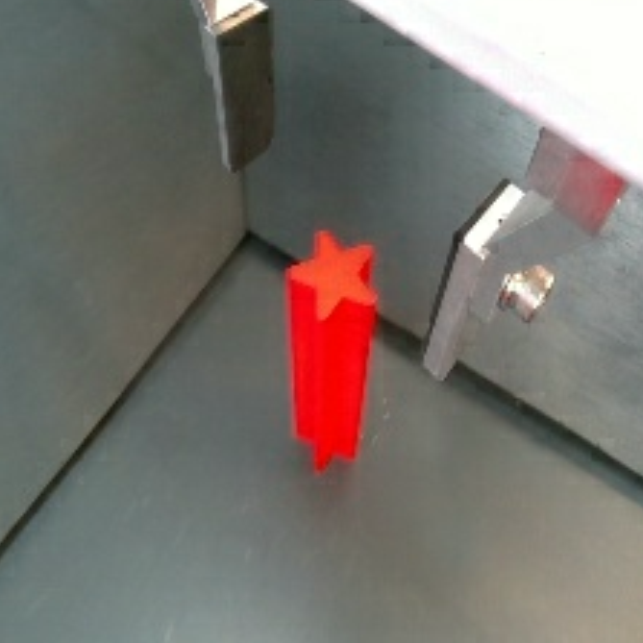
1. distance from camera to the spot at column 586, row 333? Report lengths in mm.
240 millimeters
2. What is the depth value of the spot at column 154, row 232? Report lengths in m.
0.271 meters
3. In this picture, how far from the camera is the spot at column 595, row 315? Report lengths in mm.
238 millimeters
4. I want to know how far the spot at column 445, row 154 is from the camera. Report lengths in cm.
26.4 centimeters
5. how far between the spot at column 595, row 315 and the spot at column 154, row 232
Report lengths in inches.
9.8 inches
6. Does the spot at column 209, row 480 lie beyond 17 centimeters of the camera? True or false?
true
